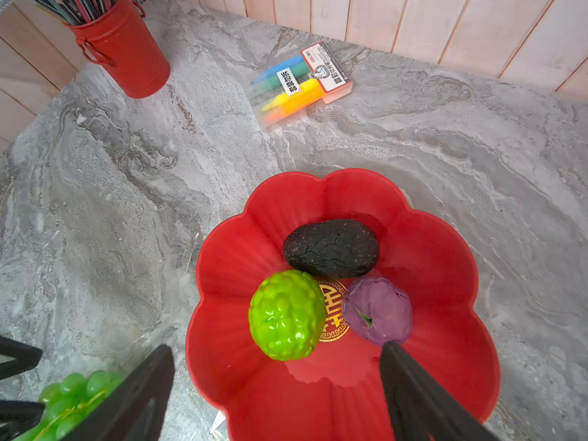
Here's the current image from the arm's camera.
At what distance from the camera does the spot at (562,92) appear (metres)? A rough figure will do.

0.32 m or so.

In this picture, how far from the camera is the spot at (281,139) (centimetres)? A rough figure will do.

Looks like 35 cm.

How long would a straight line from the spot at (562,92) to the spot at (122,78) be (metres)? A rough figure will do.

That's roughly 0.61 m.

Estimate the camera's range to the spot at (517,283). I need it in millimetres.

255 mm.

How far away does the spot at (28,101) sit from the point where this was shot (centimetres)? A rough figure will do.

That's 44 cm.

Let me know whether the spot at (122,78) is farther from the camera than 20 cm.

yes

